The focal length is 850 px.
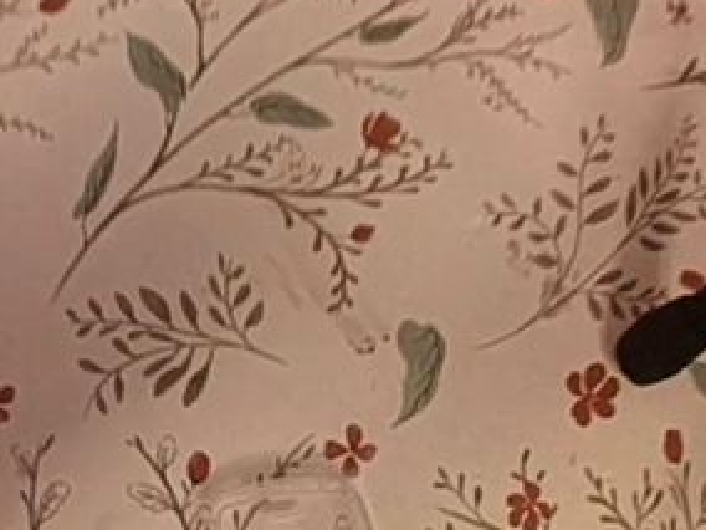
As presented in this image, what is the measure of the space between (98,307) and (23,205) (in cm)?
3.5

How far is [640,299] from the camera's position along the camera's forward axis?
0.234 metres

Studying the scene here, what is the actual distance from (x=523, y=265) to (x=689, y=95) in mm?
85

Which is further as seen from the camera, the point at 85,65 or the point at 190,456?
the point at 85,65

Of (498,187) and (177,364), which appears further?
(498,187)

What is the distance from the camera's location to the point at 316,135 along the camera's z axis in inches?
9.17

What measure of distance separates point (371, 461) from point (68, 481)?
0.077 meters

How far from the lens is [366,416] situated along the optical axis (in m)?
0.216

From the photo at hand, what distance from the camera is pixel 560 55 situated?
0.823ft

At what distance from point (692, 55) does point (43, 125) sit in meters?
0.204

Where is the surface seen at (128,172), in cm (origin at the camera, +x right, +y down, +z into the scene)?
(-6.1, -2.4, 22.3)

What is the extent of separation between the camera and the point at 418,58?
0.799 ft

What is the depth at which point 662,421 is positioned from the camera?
226mm

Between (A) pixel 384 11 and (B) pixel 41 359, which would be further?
(A) pixel 384 11

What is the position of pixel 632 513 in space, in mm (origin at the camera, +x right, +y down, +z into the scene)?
(77, 69, 219)

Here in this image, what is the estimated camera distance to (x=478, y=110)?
0.793 feet

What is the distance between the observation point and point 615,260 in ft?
0.775

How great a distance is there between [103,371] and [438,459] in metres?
0.089

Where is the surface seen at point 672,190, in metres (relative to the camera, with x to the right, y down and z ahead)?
(0.097, -0.022, 0.245)

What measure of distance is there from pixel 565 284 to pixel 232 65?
0.113 meters

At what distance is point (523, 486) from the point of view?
8.53 inches
